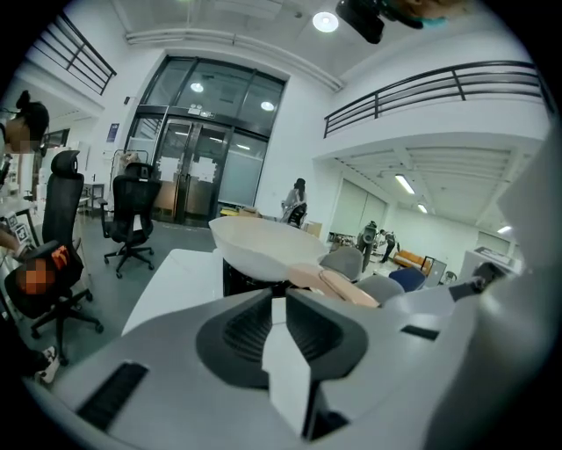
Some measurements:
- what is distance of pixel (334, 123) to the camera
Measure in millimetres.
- Its depth is about 2626 mm.
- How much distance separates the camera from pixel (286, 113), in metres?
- About 2.593 m from the camera.
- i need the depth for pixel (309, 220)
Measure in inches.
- About 136.4 in from the camera.
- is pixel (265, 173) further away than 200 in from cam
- no
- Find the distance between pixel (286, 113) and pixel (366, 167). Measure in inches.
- I'd say 95.7 in.
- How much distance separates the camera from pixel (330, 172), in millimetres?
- 3323 mm, roughly.
